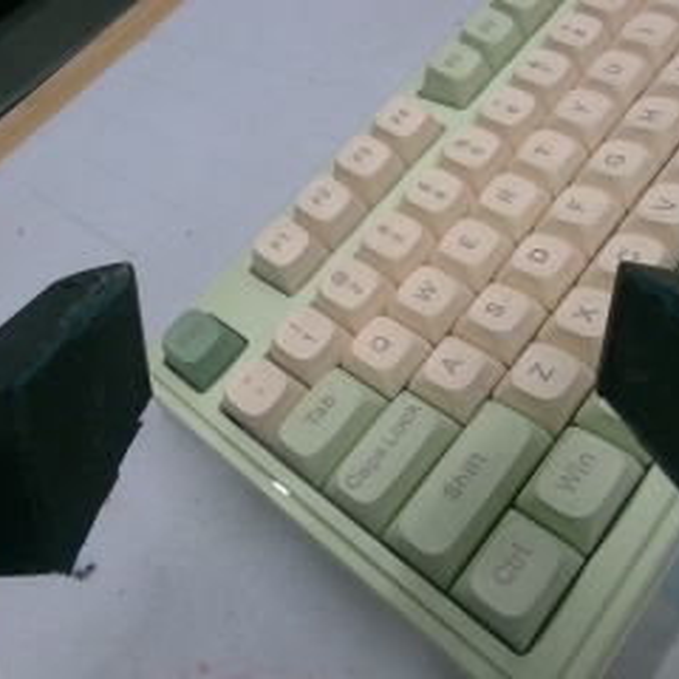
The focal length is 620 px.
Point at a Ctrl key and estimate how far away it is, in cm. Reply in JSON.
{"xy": [516, 581], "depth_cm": 12.0}
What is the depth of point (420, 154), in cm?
19.3
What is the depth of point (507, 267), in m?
0.159
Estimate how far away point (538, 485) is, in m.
0.128
